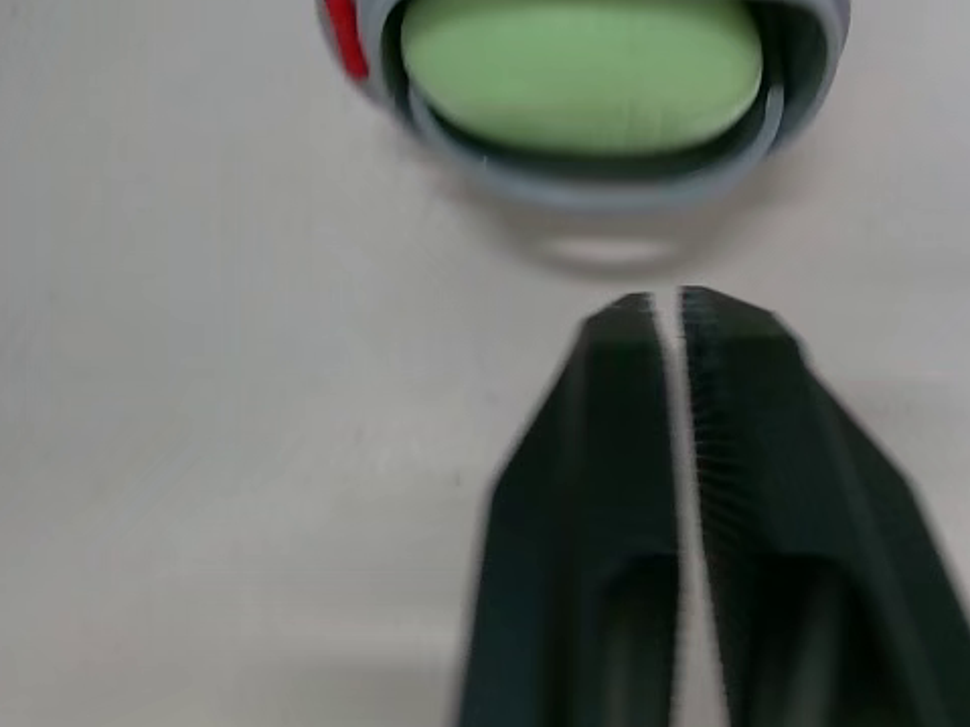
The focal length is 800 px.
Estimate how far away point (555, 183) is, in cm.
11.2
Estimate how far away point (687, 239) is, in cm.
13.7
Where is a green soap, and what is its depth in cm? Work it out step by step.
Location: (563, 71)
Opposite edges: (405, 67), (761, 76)
Apparent size = sqrt((761 - 405)^2 + (76 - 67)^2) = 356 px
True size: about 4.8 cm
Depth = focal length * true size / apparent size = 800 * 4.8 / 356 = 10.8 cm
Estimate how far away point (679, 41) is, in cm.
10.1
